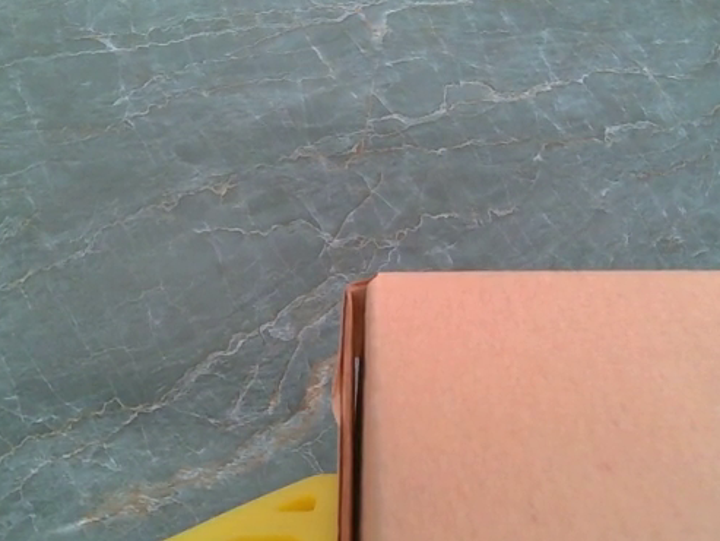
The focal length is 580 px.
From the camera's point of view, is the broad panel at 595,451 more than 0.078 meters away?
No

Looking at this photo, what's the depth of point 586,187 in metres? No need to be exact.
0.30 meters

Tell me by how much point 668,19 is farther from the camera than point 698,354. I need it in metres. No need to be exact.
0.31 meters

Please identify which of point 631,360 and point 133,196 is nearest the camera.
Point 631,360

